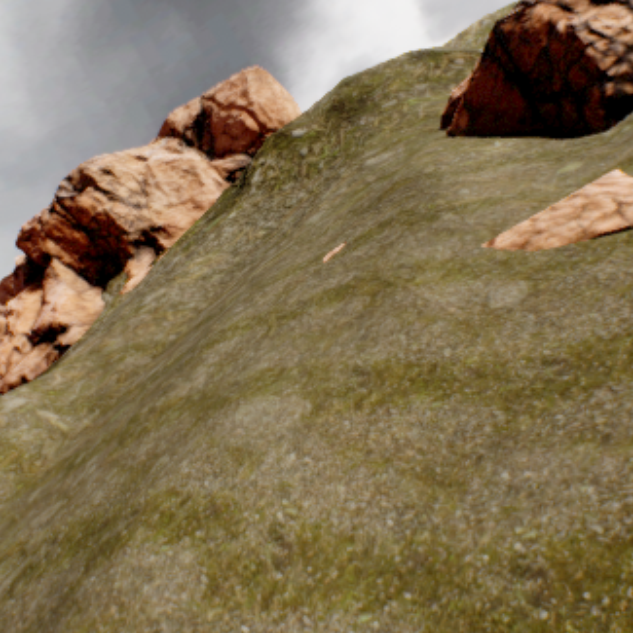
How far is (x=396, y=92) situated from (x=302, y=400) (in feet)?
104

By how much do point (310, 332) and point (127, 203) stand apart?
38796mm

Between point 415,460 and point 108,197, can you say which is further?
point 108,197

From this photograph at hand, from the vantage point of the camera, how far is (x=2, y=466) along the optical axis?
1958 centimetres

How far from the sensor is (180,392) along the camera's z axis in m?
14.9

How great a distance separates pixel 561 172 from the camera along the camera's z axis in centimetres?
1514

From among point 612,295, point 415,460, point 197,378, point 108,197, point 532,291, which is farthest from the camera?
point 108,197

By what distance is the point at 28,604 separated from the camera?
10604 millimetres

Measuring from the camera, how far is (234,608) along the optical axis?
24.9 feet

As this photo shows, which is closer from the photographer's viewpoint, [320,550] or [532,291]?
[320,550]

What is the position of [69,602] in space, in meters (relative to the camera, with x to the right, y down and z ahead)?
(-3.57, 3.99, 9.37)

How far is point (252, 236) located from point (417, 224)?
750 inches

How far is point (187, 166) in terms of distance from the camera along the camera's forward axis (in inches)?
1927

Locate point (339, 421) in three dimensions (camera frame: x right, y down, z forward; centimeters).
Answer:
(31, 153, 996)

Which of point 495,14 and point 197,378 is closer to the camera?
point 197,378

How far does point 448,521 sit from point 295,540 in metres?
1.96

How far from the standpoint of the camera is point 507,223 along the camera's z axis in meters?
13.5

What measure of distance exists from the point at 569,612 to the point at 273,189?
3468 centimetres

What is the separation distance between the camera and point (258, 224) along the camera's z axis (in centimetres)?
3456

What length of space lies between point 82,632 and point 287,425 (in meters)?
3.91

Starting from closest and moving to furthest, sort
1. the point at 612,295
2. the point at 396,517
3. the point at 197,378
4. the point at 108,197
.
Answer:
the point at 396,517 < the point at 612,295 < the point at 197,378 < the point at 108,197

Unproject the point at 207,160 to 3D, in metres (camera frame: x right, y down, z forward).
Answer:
(-9.14, -13.07, 49.79)

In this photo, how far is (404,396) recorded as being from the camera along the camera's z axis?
388 inches
